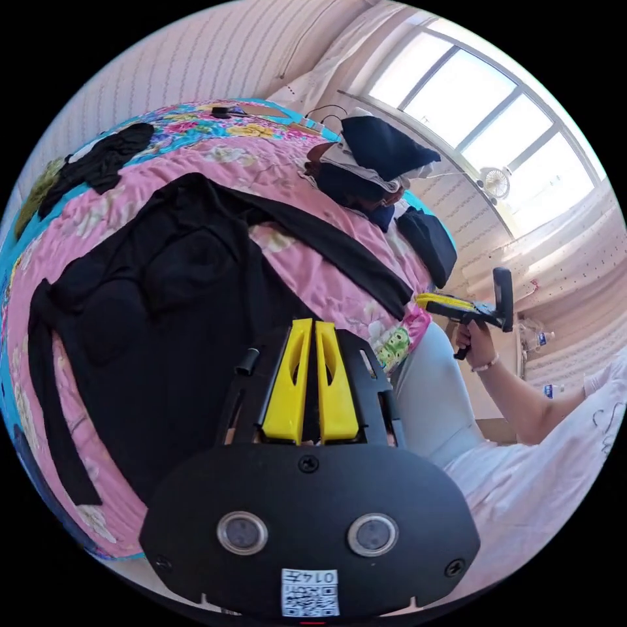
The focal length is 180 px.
measured depth of the spot at pixel <273, 162> (mm) = 438
the spot at pixel <251, 317> farther than the spot at pixel <365, 473> by (mm) = 223
distance camera to the spot at pixel <403, 265> (mm) = 486
the spot at pixel <223, 283> range from camera (mm) = 264
